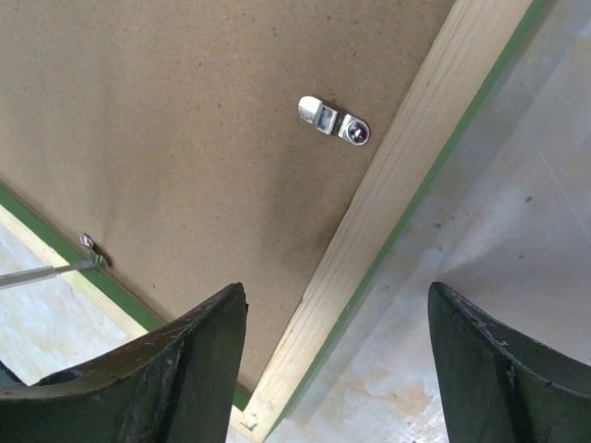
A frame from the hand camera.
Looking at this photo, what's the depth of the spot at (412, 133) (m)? Measured from the camera, the spot at (412, 133) is 0.118 m away.
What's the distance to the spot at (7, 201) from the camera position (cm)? The z-distance from the camera to the spot at (7, 201) is 25.7 cm.
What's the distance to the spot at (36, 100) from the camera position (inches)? The spot at (36, 100) lies at roughly 8.4 in from the camera.
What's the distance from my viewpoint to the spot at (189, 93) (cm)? Along the camera's viewing axis, the spot at (189, 93) is 16.0 cm out.
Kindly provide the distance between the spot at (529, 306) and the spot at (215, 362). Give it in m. Between the spot at (529, 306) and the spot at (215, 362), the distance is 0.094 m.
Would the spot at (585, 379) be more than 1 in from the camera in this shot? yes
